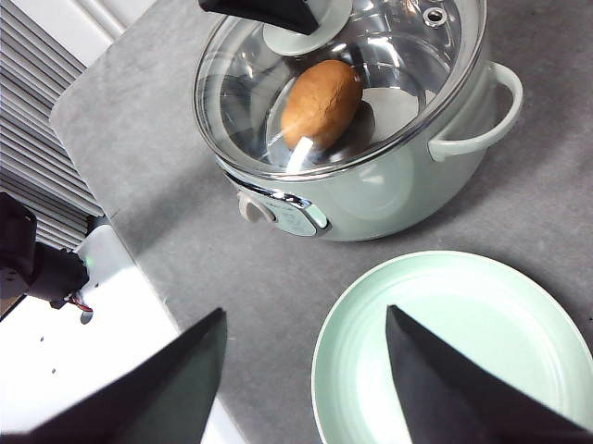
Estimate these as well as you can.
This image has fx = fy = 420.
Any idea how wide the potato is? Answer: It measures about 6.0 centimeters.
